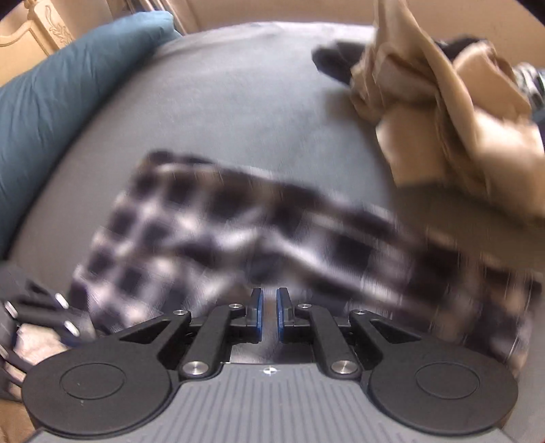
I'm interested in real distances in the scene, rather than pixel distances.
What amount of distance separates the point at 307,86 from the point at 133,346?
0.355m

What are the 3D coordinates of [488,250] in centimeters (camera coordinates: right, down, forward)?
(20.5, 1.4, 17.5)

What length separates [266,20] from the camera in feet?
3.073

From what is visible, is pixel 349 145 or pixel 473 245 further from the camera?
pixel 349 145

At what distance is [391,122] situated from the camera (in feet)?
0.695

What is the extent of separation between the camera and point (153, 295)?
225 mm

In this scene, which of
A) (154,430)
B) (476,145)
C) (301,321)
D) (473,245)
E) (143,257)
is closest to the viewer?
(154,430)

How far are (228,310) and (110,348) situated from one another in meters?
0.047

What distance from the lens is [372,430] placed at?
0.036m

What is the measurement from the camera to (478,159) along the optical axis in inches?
5.47

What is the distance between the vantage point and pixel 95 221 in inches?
11.60

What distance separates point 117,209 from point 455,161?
14.95 inches

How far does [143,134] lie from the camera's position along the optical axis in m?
0.345

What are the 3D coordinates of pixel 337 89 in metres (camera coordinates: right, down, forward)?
(0.091, -0.195, 0.295)

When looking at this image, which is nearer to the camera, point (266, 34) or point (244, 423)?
point (244, 423)

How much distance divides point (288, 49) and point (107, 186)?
379mm

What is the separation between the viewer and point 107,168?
33.5 cm

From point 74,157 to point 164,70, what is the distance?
262mm

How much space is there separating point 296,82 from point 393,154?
19.1 centimetres

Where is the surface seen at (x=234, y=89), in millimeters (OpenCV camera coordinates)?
(-54, -220, 339)

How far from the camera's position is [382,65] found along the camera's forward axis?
0.174m

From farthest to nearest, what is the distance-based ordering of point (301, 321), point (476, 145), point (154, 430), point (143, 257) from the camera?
point (143, 257)
point (476, 145)
point (301, 321)
point (154, 430)
